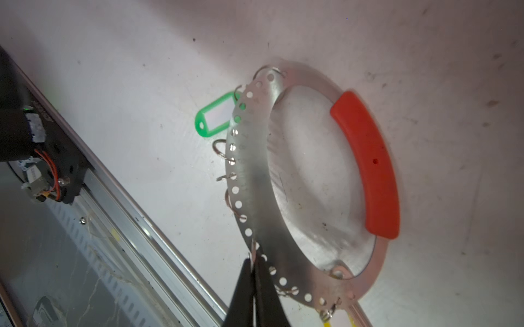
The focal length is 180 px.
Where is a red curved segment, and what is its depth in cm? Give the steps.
Pixel: (350, 114)
Endpoints: (346, 91), (392, 239)
Apparent size = √((392 − 346)² + (239 − 91)²) = 155 px
Actual size ≈ 8.6 cm
Depth = focal length × actual size / apparent size = 180 × 8.6 / 155 = 10.0 cm
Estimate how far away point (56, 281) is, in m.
0.289
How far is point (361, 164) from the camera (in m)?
0.109
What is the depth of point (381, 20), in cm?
10.2
